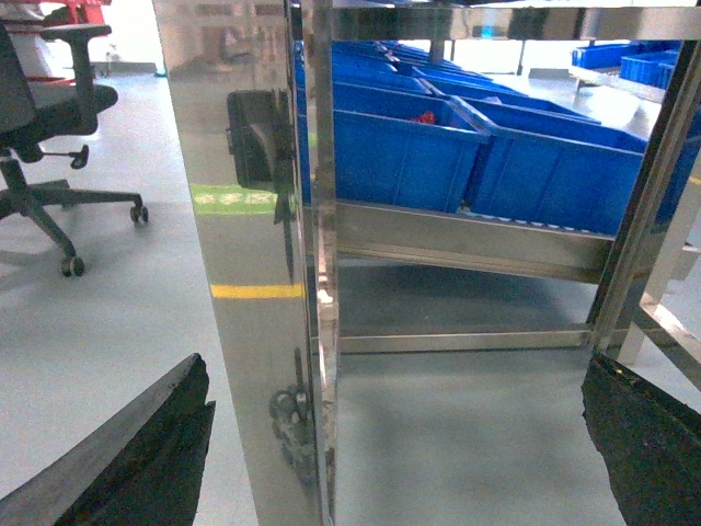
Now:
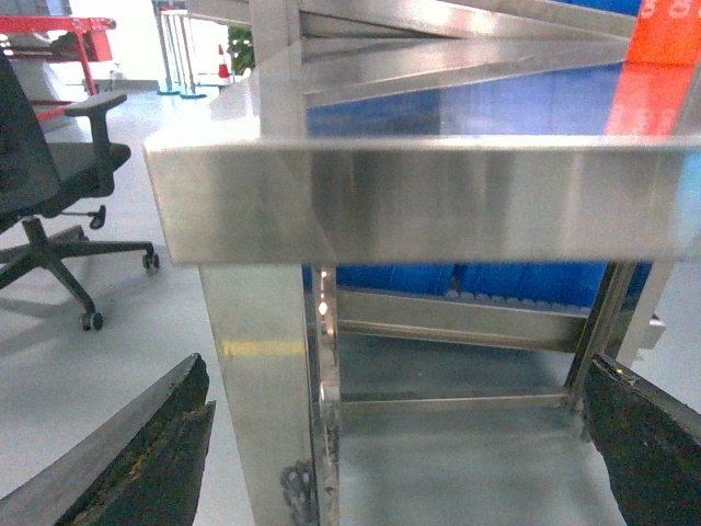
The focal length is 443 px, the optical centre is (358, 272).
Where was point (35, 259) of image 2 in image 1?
[14, 203]
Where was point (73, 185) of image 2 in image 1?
[50, 114]
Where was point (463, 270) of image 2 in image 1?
[475, 193]
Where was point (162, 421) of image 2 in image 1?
on the gripper
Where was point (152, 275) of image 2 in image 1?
[140, 228]
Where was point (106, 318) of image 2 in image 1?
[88, 264]
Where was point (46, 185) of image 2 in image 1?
[19, 111]
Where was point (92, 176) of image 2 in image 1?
[73, 110]
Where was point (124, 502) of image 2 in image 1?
on the gripper
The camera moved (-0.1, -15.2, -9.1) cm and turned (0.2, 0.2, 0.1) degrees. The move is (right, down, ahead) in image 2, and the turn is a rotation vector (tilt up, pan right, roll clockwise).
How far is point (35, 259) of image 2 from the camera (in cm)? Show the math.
Match in image 1: (14, 203)
Lens distortion: small
With the camera's turn undone = (14, 203) rotated by (-0.2, -0.2, -0.1) degrees = (12, 205)
Shift in y = 205 - 259 = -54 px
Pixels from centre = 205 - 272 = -67 px
Depth = (focal length × move down - pixels from centre × move ahead) / shift = (443 × (-15.2) - (-67) × (-9.1)) / (-54) = (-6733.6 - 609.7) / (-54) = -7343.3 / (-54) = 136.0 cm
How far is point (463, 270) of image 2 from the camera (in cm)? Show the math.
Match in image 1: (475, 193)
Lens distortion: small
With the camera's turn undone = (475, 193) rotated by (-0.2, -0.2, -0.1) degrees = (473, 194)
Shift in y = 194 - 270 = -76 px
Pixels from centre = 194 - 272 = -78 px
Depth = (focal length × move down - pixels from centre × move ahead) / shift = (443 × (-15.2) - (-78) × (-9.1)) / (-76) = (-6733.6 - 709.8) / (-76) = -7443.4 / (-76) = 97.9 cm
